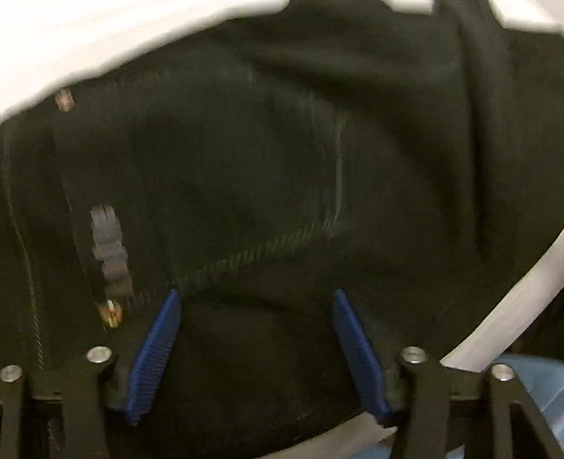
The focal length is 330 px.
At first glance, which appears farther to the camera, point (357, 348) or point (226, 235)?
point (226, 235)

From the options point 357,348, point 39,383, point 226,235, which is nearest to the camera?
point 39,383

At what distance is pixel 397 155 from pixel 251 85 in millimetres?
78

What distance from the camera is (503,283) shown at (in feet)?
0.453

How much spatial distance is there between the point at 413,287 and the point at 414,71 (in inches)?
4.45

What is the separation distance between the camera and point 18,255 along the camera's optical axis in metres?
0.119

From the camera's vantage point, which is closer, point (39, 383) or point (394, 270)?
point (39, 383)

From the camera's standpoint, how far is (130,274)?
0.119 meters

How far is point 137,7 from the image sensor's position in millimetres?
197

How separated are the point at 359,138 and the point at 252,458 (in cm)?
14.8

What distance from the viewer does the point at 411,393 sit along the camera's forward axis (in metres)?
0.068

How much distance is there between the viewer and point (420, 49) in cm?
15.9

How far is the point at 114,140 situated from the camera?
0.412 feet

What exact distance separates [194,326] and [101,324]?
0.039 meters

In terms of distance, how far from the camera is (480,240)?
0.483 feet

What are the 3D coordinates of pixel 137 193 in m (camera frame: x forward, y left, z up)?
(0.126, 0.060, 0.014)

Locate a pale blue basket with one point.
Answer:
[545,411]

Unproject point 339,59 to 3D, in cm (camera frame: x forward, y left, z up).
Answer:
(15.0, -3.1, 8.7)
